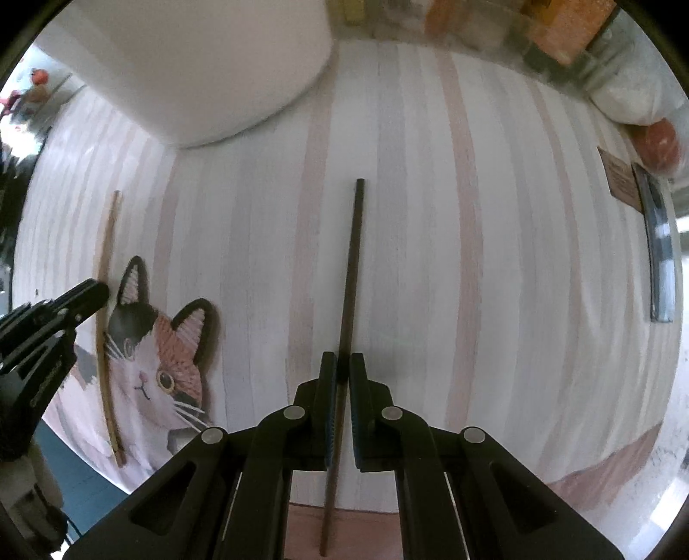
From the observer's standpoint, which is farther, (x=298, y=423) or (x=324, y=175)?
(x=324, y=175)

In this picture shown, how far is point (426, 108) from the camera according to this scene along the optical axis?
0.13 m

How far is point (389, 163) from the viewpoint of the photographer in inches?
5.20

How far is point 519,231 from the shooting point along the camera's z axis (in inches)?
4.93

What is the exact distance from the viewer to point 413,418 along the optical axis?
69mm

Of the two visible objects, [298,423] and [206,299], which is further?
[206,299]

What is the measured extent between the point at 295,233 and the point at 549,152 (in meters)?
0.18

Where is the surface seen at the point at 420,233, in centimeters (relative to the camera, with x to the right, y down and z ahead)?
(4.0, -3.1, 13.0)

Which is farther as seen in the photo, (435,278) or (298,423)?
(435,278)

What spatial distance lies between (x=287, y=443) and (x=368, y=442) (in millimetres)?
22

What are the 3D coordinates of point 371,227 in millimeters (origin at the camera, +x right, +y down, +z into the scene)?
(15, -34, 132)

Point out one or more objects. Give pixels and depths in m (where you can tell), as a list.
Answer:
- cat mat [163,366]: 0.138 m
- white bag [624,103]
- dark chopstick [353,267]: 0.132 m
- wooden chopstick [105,267]

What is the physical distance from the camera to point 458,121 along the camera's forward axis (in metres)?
0.13

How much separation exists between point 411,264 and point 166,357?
155 mm

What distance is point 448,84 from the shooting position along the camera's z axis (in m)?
0.13

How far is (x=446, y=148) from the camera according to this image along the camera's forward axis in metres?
0.13

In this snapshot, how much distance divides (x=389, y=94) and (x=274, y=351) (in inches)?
6.73

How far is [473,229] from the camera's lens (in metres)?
0.13
